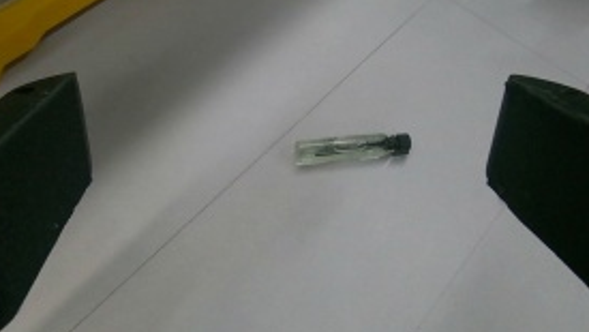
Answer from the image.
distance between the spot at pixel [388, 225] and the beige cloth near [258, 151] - not visible
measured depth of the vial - 21.0 centimeters
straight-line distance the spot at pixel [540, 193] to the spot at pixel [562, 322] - 13.2 centimeters
